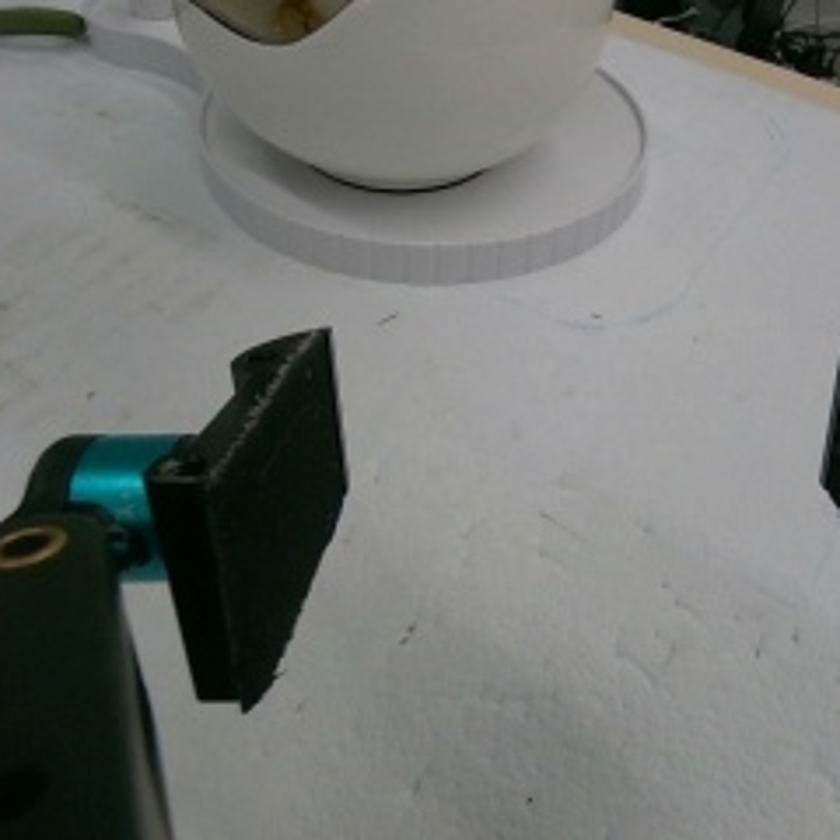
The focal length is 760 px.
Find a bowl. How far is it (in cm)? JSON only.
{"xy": [425, 85], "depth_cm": 20.0}
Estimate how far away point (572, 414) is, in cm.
21.2
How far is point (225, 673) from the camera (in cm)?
7.9
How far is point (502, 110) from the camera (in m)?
0.217
